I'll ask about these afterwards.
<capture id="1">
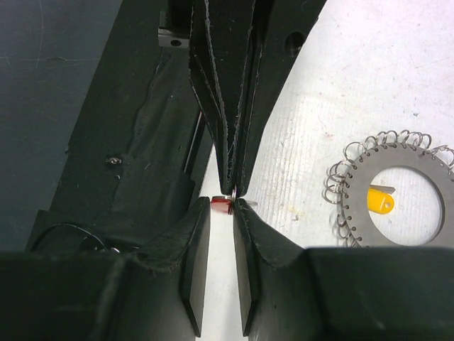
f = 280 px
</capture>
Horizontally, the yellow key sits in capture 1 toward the right.
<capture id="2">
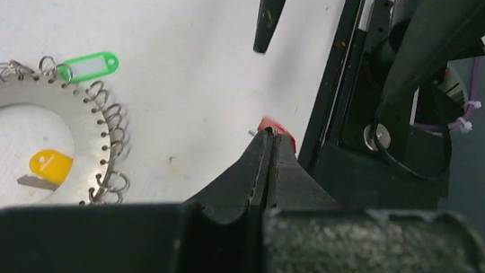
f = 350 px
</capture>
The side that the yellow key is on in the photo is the left.
